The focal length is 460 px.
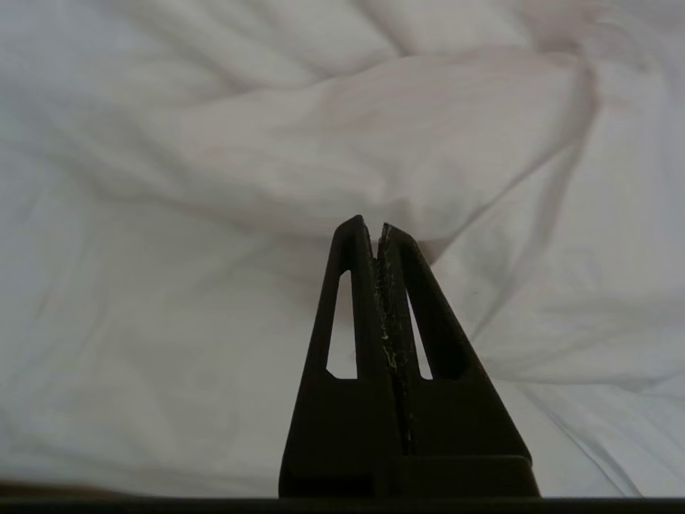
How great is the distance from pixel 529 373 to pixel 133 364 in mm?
227

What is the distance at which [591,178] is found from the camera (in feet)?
0.817

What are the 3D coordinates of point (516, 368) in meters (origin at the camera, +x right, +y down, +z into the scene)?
(0.096, 0.062, 0.257)

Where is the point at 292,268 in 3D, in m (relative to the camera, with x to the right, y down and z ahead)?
(-0.034, 0.008, 0.308)

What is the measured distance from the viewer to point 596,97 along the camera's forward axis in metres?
0.270

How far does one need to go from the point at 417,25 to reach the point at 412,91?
0.063 m

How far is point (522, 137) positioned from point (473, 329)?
111mm

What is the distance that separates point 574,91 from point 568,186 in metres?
0.074

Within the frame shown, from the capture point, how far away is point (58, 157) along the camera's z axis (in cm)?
28.1

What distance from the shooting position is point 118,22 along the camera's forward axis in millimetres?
270

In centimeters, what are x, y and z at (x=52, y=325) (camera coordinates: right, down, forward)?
(-16.0, 3.8, 25.5)

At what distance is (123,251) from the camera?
276 mm

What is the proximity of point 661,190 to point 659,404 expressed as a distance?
20.1cm

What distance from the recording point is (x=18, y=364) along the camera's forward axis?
9.74 inches

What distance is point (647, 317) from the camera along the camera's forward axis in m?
0.271

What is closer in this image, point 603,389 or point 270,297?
point 270,297

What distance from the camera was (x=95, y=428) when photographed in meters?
0.261

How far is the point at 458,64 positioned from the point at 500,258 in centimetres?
12.5

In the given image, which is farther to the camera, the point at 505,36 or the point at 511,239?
the point at 505,36

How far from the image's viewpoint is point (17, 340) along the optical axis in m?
0.248

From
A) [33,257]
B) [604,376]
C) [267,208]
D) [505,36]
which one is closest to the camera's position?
[267,208]

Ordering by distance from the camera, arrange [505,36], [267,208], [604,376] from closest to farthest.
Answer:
[267,208] → [604,376] → [505,36]
